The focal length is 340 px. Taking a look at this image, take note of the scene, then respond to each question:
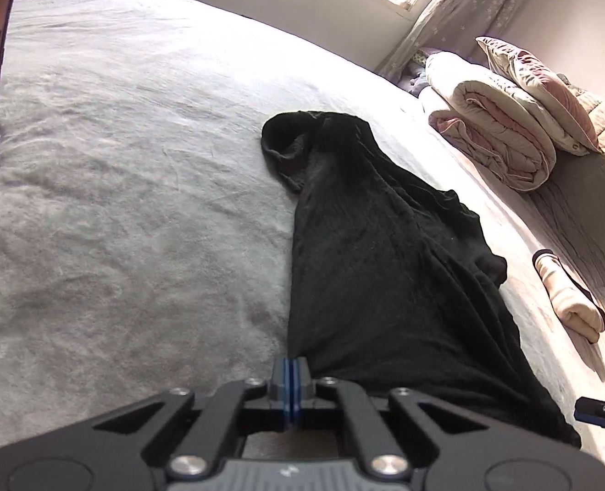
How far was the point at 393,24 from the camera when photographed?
80.31 inches

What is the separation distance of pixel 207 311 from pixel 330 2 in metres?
2.542

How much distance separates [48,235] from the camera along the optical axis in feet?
0.568

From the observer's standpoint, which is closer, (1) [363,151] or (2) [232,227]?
(2) [232,227]

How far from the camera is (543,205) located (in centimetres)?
104.6

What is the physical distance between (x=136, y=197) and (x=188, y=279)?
0.083 m

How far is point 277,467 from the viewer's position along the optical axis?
5.4 cm

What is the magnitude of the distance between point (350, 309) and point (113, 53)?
0.518m

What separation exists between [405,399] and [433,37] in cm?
257.3

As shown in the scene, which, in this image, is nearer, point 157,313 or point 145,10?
point 157,313

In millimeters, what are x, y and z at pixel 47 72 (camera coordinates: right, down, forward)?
(-321, -238, 309)

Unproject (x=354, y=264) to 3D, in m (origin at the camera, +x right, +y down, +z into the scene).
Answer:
(0.042, 0.015, 0.271)

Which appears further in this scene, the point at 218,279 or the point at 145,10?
the point at 145,10

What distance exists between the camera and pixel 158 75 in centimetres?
41.0

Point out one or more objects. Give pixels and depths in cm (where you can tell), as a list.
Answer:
- black garment [390, 283]
- grey bedspread [110, 237]: 19.6 cm

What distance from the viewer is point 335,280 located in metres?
0.250

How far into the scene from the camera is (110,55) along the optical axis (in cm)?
40.9

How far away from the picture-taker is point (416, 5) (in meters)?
1.927
